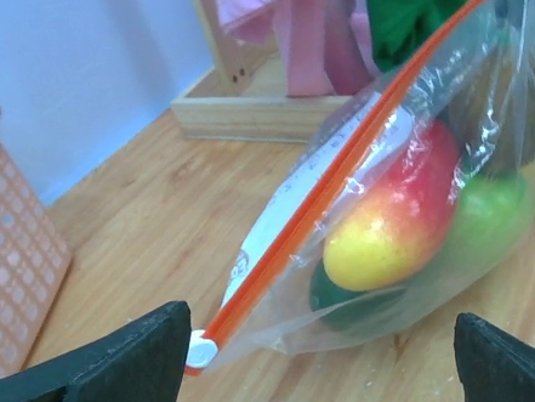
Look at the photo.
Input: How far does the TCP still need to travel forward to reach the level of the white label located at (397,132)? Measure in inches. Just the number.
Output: 3.8
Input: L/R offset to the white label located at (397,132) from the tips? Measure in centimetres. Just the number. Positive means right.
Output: +3.1
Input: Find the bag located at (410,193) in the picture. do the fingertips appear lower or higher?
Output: Lower
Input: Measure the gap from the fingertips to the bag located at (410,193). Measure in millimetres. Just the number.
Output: 94
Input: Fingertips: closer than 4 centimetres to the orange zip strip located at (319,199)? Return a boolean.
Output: False
